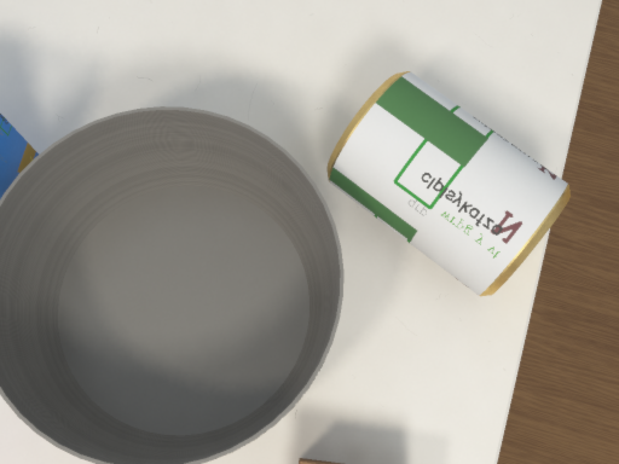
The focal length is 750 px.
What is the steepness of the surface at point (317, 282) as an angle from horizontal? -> 71 deg
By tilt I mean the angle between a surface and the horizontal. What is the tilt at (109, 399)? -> 0 deg
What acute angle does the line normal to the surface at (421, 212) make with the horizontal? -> 38 deg
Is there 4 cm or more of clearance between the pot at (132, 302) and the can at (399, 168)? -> No
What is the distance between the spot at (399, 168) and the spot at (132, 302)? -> 17 cm
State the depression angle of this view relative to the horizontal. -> 75 deg
